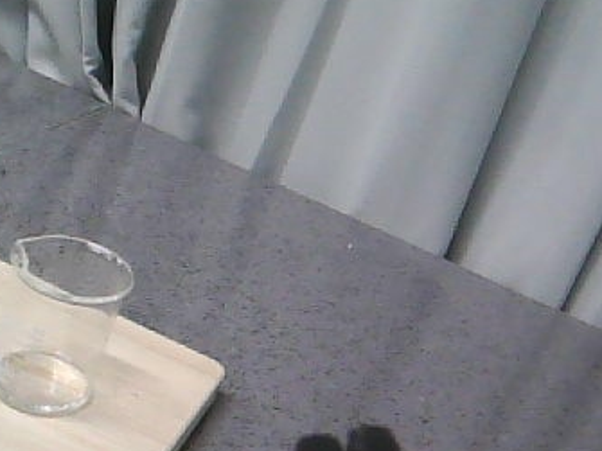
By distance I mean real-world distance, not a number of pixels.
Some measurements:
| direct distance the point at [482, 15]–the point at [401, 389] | 0.31 m |
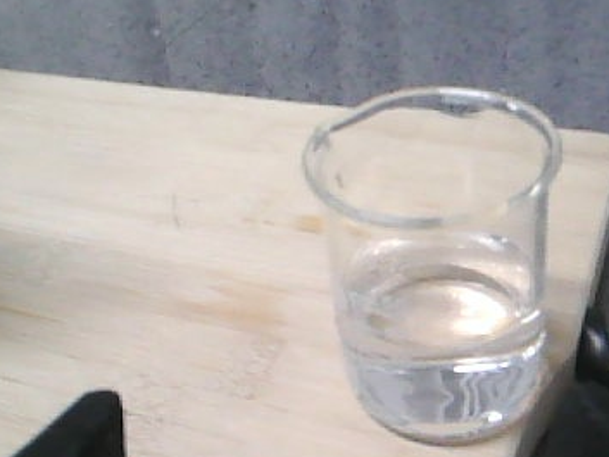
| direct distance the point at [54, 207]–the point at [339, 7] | 0.21 m |
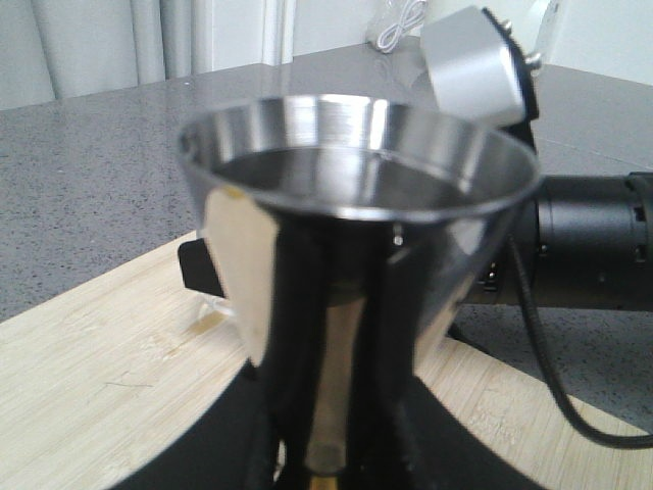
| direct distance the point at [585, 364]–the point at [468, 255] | 0.27 m |
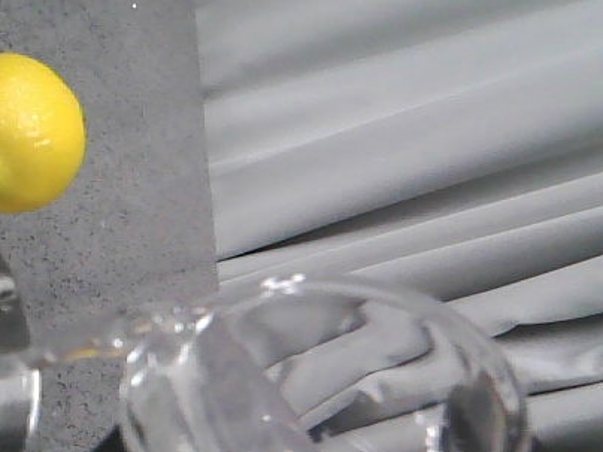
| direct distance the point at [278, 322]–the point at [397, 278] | 0.51 m |
